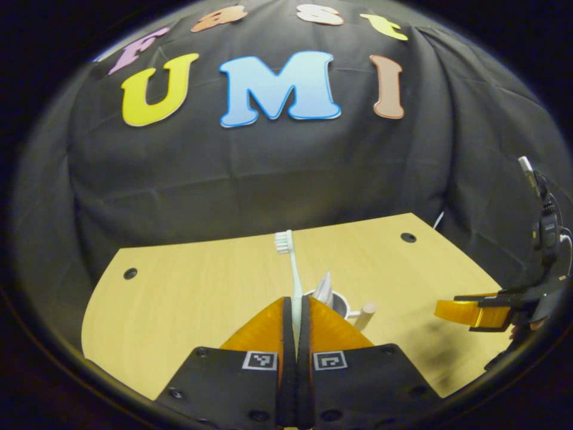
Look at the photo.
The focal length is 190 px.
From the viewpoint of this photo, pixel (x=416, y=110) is 56.4 cm away.
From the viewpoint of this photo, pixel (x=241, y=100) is 50.6 cm away.
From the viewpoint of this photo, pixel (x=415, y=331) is 26.9 cm away.
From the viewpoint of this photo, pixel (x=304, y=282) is 45.6 cm away.
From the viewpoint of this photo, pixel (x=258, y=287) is 46.3 cm away.
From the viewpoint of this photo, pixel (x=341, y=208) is 72.7 cm away.
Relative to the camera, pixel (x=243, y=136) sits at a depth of 56.0 cm.
